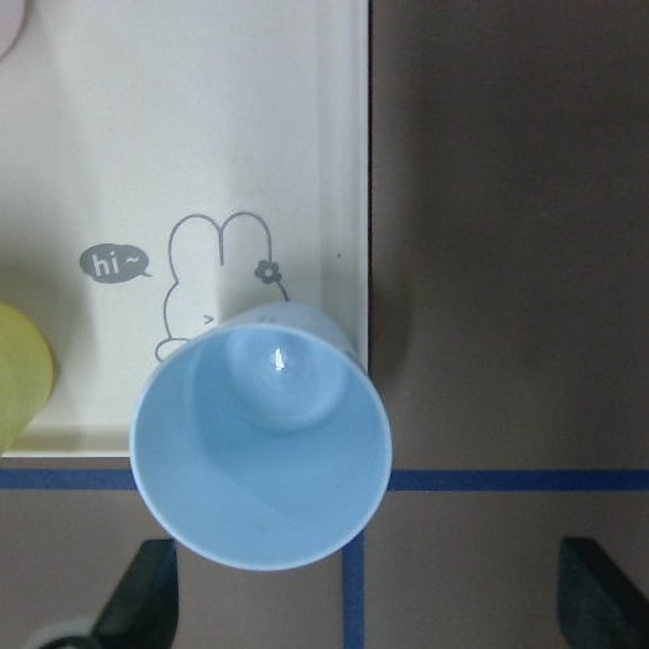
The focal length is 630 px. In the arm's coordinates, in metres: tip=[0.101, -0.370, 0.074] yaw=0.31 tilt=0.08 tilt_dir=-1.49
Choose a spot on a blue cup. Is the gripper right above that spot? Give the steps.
Blue cup: at (260, 436)
Going straight down, the gripper lands at: (369, 506)
Error right in the image ≈ -0.041 m
Error up in the image ≈ -0.004 m
Image right, in the arm's axes = (cos(yaw), sin(yaw)) = (cos(0.31), sin(0.31)) = (0.952, 0.305)
Image up, in the arm's axes = (-sin(yaw), cos(yaw)) = (-0.305, 0.952)
Move = error right × image right + error up × image up = -0.041 × (0.952, 0.305) + (-0.004) × (-0.305, 0.952) = (-0.038, -0.016) m
New position = tip + move = (0.101, -0.370) + (-0.038, -0.016) = (0.063, -0.386) m
Length of the move = √((-0.038)² + (-0.016)²) = 0.041 m
Lined up (within 0.02 m)? 0.041 ≥ 0.02, so no
